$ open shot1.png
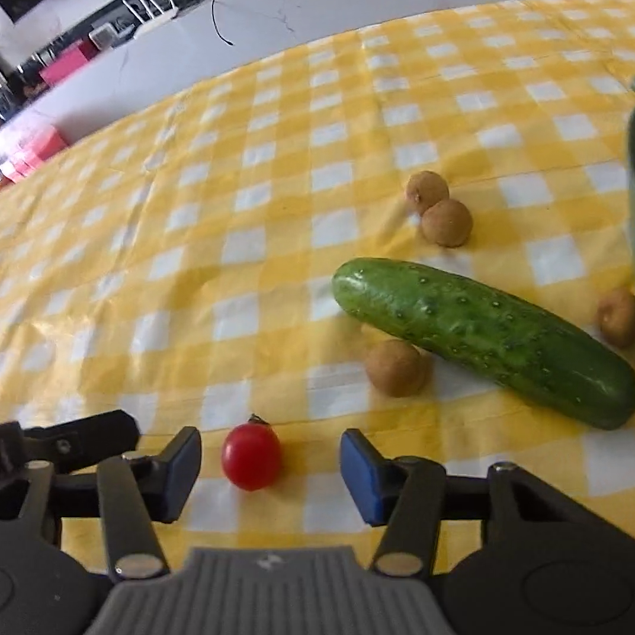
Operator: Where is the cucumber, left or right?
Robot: Right
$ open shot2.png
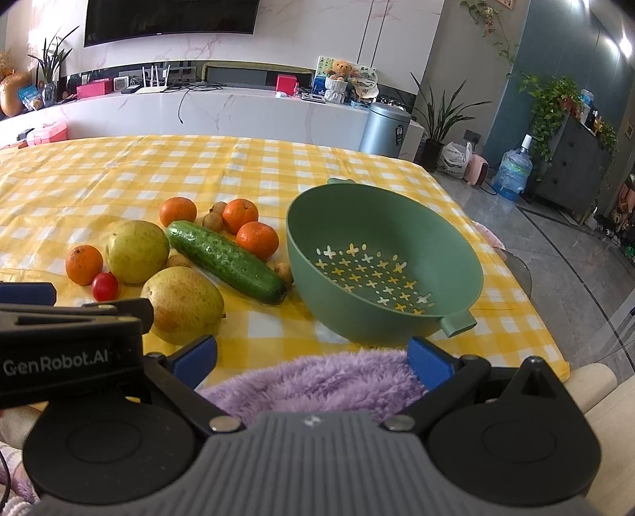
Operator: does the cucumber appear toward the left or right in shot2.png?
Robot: Left
